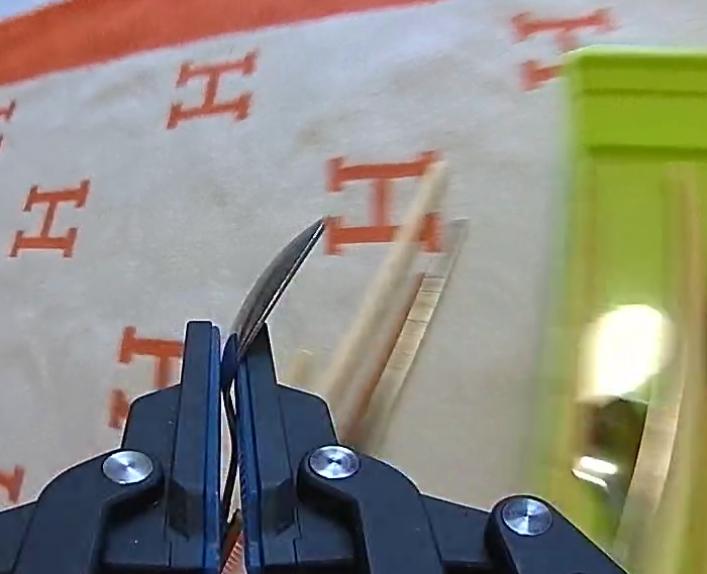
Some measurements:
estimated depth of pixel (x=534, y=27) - 10.0 in
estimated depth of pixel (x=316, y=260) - 9.5 in
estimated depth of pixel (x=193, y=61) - 12.1 in
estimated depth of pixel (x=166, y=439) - 3.5 in
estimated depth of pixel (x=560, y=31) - 9.8 in
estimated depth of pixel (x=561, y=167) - 8.9 in
